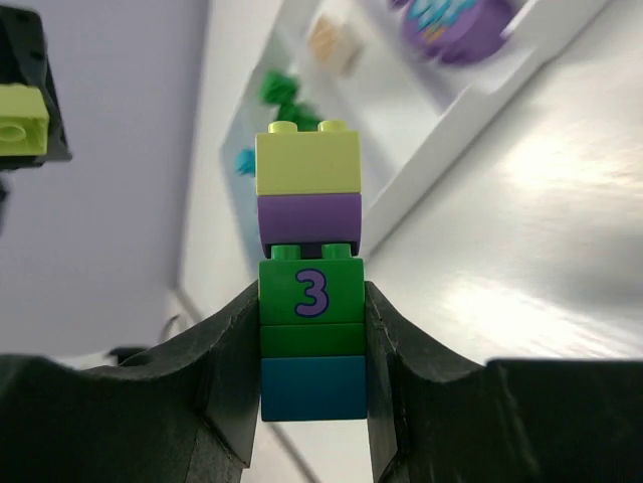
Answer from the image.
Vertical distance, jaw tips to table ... 135 millimeters
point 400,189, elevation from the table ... 28 millimeters
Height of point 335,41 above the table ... 27 millimeters
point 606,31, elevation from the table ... 0 millimeters
